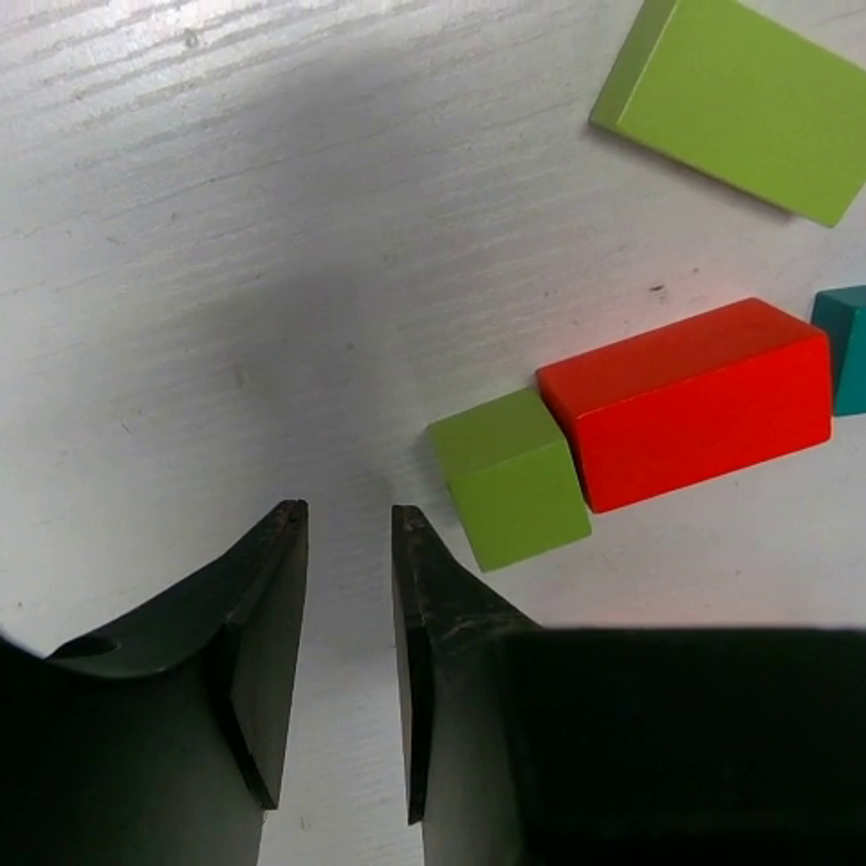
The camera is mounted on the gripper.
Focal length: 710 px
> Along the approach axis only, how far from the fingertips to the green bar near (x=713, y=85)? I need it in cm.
4.2 cm
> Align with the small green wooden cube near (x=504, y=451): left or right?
right
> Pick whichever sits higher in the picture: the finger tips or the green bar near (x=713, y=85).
the green bar near (x=713, y=85)
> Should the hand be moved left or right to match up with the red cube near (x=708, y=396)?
right
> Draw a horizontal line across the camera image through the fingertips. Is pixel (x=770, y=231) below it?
no
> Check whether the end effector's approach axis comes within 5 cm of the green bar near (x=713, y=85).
no
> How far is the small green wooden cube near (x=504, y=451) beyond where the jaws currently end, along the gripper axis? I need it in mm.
5 mm
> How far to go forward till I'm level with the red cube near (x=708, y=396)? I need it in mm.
11 mm
